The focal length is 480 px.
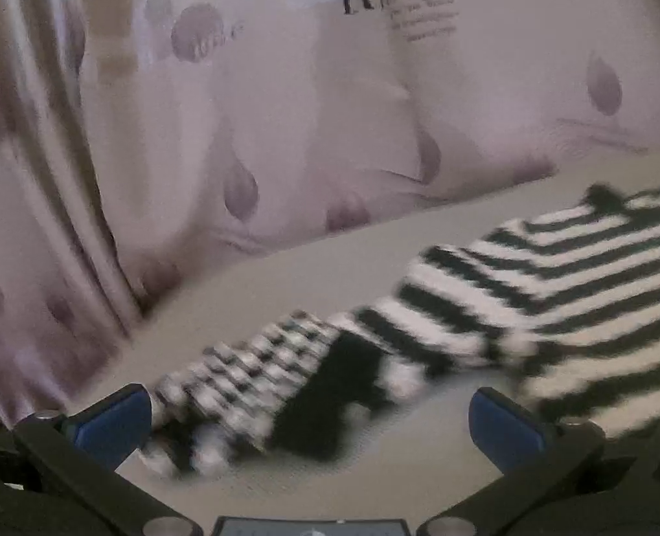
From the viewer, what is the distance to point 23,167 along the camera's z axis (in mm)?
604

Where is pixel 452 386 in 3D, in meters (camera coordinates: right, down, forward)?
(0.069, 0.066, 0.258)

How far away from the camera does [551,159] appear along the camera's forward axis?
601 mm

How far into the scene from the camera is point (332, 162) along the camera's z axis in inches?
25.33

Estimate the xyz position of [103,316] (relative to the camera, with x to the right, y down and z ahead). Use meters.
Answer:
(-0.350, 0.074, 0.686)

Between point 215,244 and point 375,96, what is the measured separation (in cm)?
31.5

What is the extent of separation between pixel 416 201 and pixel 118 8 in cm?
49.4

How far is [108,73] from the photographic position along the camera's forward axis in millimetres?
565

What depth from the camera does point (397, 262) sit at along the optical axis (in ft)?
1.583

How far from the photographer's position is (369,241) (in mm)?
572

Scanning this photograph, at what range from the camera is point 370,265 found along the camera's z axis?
502 millimetres

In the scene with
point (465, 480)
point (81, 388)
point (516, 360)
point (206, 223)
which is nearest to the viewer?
point (465, 480)

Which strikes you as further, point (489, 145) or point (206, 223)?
point (206, 223)

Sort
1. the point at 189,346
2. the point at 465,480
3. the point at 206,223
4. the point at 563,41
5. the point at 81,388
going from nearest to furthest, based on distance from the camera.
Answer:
the point at 465,480 < the point at 189,346 < the point at 563,41 < the point at 206,223 < the point at 81,388

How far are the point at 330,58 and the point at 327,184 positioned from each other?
172mm

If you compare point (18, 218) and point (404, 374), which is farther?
point (18, 218)

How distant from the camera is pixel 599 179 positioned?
20.08 inches

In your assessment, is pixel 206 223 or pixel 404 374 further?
pixel 206 223

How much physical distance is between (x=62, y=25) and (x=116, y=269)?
36.8cm

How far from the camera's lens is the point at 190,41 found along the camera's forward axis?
595mm

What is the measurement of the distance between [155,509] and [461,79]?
60.9 centimetres

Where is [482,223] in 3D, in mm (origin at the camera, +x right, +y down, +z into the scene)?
(165, -48, 503)

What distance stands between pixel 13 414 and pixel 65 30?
0.713m
